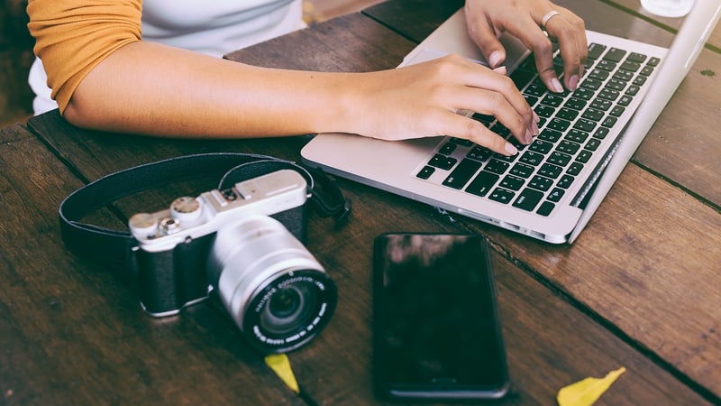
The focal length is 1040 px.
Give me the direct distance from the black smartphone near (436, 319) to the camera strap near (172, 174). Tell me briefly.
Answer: The distance is about 23.7 cm.
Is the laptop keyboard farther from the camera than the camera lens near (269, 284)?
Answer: Yes
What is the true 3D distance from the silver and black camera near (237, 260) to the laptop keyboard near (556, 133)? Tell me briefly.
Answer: About 31.5 cm, straight-line.
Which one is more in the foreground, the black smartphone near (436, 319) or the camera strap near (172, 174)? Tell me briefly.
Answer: Pretty sure it's the black smartphone.
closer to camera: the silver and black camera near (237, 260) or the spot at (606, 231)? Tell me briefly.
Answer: The silver and black camera near (237, 260) is in front.
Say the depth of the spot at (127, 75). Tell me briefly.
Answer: It's roughly 82.4 cm from the lens.
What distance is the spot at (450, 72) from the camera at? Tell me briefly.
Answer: That's 83.3 cm.
